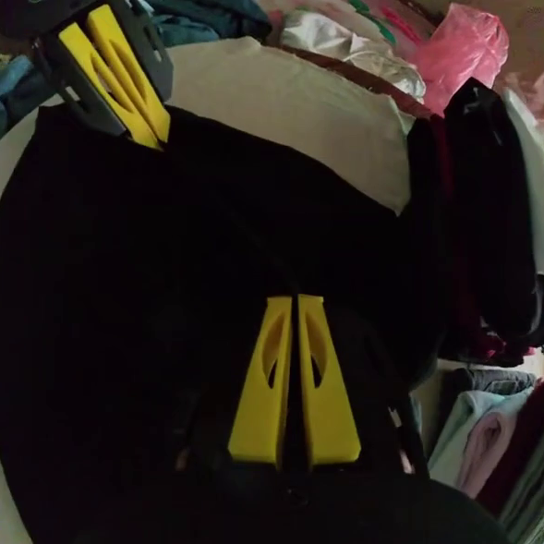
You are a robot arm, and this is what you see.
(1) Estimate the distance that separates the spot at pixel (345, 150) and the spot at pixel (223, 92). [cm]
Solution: 22.2 centimetres
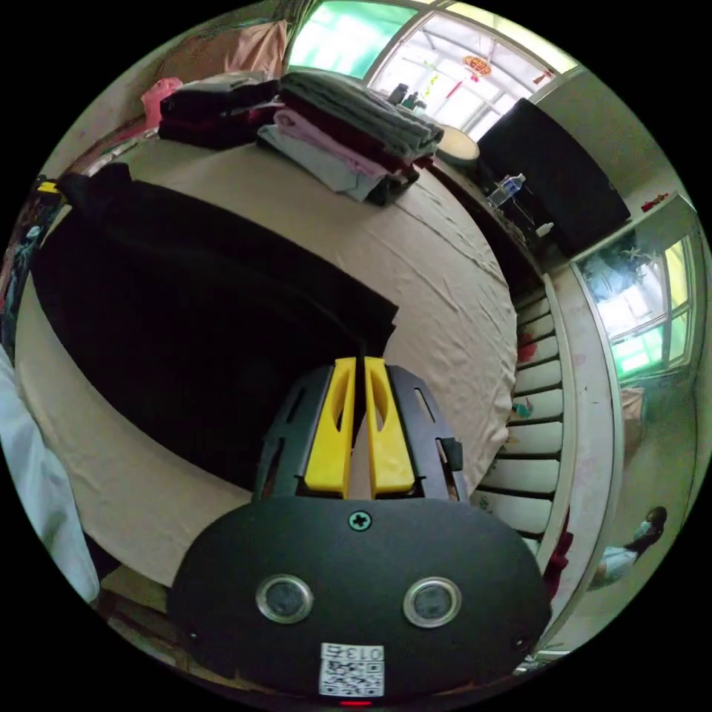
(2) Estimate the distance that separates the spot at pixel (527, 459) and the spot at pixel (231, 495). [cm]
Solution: 101.5 centimetres
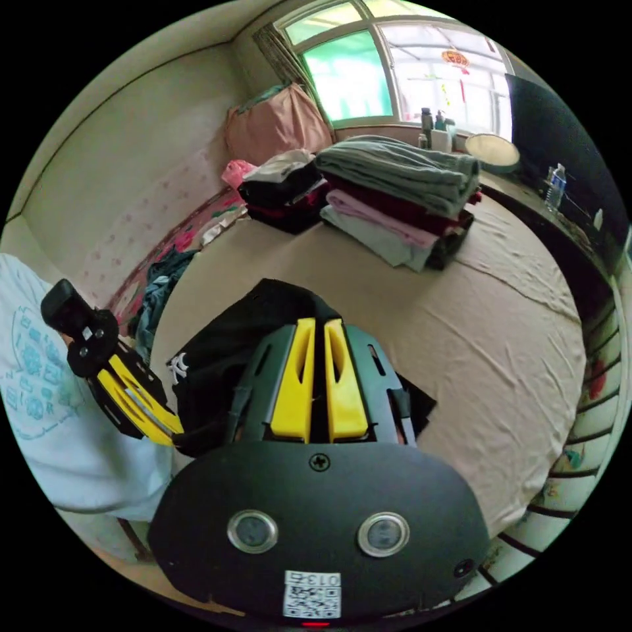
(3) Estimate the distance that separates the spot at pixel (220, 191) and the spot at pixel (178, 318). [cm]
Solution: 270.5 centimetres
